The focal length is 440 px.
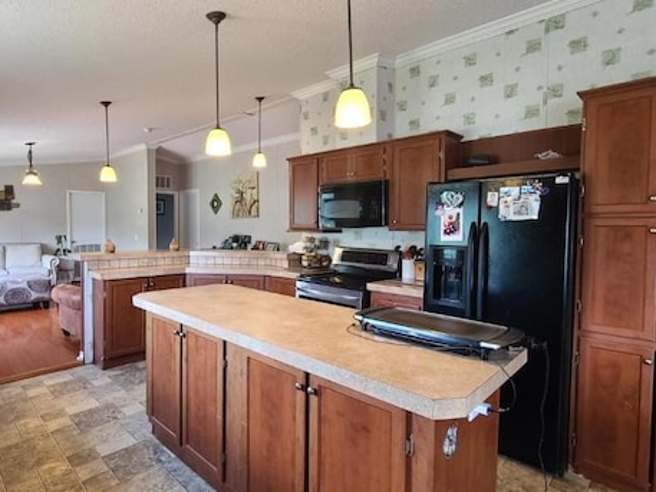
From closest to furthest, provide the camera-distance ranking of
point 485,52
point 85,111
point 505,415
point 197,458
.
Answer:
point 197,458
point 505,415
point 485,52
point 85,111

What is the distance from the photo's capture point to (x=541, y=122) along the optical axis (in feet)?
10.2

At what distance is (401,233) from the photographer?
3867mm

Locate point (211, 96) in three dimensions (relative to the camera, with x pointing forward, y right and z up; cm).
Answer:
(430, -116, 148)

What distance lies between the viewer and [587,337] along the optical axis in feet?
8.03

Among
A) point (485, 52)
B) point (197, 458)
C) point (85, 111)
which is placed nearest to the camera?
point (197, 458)

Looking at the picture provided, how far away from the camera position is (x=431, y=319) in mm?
1853

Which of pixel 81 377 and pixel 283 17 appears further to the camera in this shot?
pixel 81 377

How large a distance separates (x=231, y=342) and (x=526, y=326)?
1.62m

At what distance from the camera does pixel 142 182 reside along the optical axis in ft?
23.8

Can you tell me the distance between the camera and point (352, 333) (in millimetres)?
1816

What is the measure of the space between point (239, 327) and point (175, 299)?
0.76m

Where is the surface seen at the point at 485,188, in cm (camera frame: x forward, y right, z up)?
(265, 89, 33)

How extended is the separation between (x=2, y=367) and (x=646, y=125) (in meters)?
4.97

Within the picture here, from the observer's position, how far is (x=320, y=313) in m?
2.19

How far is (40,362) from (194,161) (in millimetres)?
5222

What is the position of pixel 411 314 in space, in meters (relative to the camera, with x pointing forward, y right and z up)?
(1.91, 0.34, -0.29)

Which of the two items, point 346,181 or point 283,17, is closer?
point 283,17

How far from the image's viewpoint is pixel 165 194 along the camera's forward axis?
28.5 ft

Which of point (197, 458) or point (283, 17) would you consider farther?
point (283, 17)

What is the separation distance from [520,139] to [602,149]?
0.84m

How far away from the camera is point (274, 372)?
5.76ft

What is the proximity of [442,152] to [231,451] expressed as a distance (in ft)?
8.10
